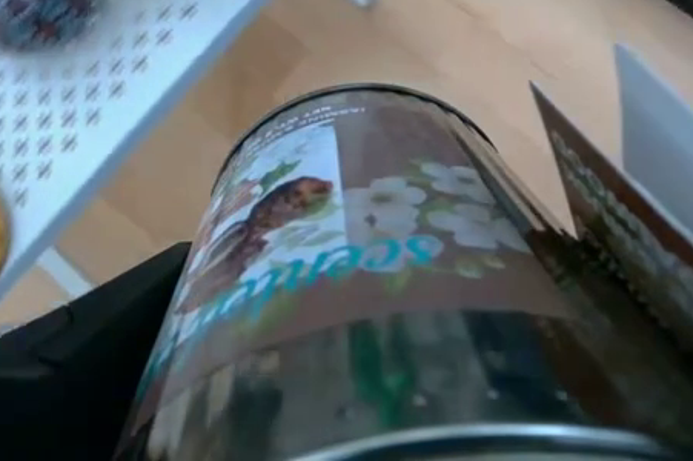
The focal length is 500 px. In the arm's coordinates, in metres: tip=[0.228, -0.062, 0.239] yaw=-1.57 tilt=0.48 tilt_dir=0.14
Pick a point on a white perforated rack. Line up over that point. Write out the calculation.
White perforated rack: at (42, 117)
Where the gripper would land: (379, 266)
Gap right in the image ≈ -0.147 m
Gap up in the image ≈ 0.059 m
Image right, in the arm's axes = (cos(yaw), sin(yaw)) = (cos(-1.57), sin(-1.57)) = (0.001, -1.000)
Image up, in the arm's axes = (-sin(yaw), cos(yaw)) = (1.000, 0.001)
Move = gap right · image right + gap up · image up = -0.147 · (0.001, -1.000) + 0.059 · (1.000, 0.001) = (0.059, 0.147) m
Goal = tip + move = (0.228, -0.062) + (0.059, 0.147) = (0.287, 0.085) m
Distance to move = √(0.059² + 0.147²) = 0.158 m
Already lined up (within 0.02 m)? 0.158 ≥ 0.02, so no
